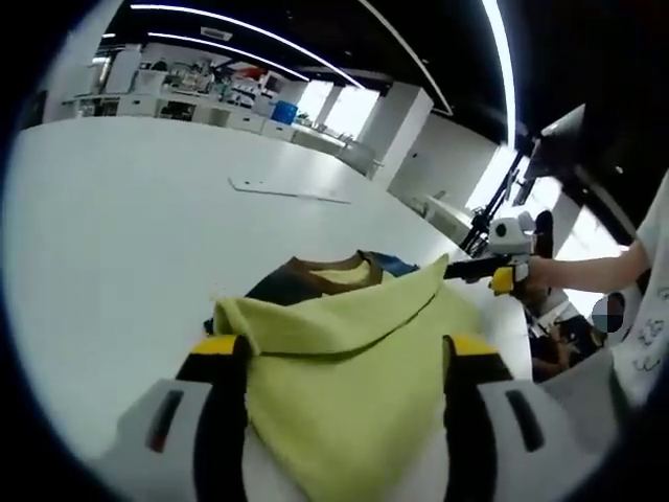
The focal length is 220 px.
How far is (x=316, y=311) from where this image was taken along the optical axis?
0.175 metres

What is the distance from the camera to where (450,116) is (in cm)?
414.4

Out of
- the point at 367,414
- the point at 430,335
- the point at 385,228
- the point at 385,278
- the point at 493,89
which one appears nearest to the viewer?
the point at 367,414

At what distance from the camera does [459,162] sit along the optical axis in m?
4.219

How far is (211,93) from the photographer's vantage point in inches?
143.39

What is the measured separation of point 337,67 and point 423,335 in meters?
6.081

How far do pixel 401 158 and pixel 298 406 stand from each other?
497.6 centimetres

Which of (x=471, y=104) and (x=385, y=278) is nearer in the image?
(x=385, y=278)

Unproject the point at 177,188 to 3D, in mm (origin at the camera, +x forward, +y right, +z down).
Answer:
(243, -238, -82)

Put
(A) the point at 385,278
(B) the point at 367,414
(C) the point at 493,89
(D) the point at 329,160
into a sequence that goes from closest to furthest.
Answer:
(B) the point at 367,414 < (A) the point at 385,278 < (D) the point at 329,160 < (C) the point at 493,89

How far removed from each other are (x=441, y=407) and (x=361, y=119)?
19.197 ft

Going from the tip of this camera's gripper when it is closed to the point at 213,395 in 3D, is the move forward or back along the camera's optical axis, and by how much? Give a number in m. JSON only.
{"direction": "back", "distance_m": 0.065}

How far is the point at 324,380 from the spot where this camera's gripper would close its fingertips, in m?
0.047

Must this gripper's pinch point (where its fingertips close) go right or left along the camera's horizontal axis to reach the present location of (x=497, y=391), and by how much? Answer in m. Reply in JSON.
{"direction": "right", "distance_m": 0.058}

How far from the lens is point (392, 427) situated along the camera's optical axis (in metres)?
0.119

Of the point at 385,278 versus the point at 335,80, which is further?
the point at 335,80

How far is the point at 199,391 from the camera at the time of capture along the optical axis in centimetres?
5.7

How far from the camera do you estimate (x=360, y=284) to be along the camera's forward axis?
25.1 cm

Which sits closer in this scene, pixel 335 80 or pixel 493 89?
pixel 493 89

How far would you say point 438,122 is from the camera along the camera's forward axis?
14.235 feet

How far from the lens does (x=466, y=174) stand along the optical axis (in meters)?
4.161

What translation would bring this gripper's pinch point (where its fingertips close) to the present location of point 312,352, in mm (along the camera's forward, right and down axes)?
(23, -20, 28)

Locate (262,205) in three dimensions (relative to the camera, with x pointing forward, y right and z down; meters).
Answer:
(0.322, -0.124, -0.063)

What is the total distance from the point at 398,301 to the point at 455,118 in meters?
5.545

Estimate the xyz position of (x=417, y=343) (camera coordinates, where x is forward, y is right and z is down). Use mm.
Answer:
(208, 79, 103)

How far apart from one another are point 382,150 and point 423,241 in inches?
160.50

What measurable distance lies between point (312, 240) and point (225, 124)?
2.188 m
